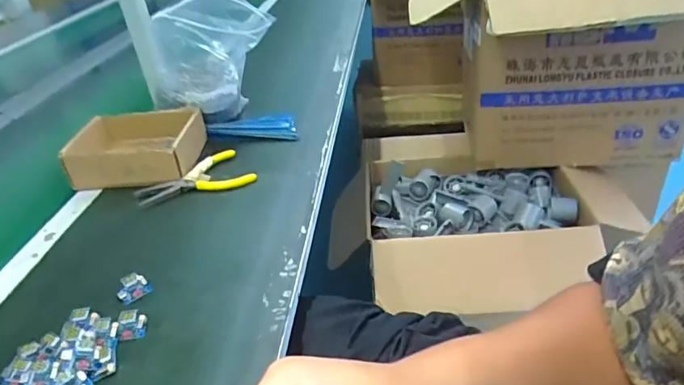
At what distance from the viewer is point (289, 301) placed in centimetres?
48.2

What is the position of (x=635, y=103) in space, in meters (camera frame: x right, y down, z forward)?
(0.679, -0.207, 1.157)

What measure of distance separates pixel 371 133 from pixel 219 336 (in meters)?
1.272

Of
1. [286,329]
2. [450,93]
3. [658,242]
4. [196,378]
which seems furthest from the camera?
[450,93]

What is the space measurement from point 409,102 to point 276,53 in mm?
912

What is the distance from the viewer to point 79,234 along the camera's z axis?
611 mm

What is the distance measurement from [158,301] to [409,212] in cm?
83.5

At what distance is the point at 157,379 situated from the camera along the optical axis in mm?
407

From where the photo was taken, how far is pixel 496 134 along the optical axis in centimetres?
124.6

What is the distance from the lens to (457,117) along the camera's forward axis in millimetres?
1752

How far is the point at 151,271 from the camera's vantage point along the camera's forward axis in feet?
1.721

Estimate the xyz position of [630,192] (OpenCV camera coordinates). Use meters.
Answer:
(0.789, 0.001, 1.365)

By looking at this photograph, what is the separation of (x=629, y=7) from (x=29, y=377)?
3.709 feet

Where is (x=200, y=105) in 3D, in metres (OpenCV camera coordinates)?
(-0.223, -0.137, 0.786)

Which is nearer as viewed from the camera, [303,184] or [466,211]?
[303,184]

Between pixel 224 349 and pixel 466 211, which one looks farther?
pixel 466 211

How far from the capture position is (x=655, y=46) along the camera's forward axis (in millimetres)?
1082

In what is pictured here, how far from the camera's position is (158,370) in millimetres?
418

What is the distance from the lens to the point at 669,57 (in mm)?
1093

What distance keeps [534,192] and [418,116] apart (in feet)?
2.390

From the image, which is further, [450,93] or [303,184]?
[450,93]

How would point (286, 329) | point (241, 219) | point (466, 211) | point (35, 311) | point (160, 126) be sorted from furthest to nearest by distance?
point (466, 211) > point (160, 126) > point (241, 219) > point (35, 311) > point (286, 329)

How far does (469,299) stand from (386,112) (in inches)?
38.26
